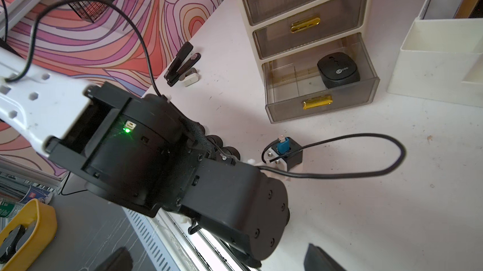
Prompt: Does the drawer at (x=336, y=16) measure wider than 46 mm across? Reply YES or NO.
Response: YES

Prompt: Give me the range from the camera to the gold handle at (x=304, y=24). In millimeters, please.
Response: Approximately 365 mm.

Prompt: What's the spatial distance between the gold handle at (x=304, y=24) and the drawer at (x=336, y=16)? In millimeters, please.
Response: Roughly 57 mm.

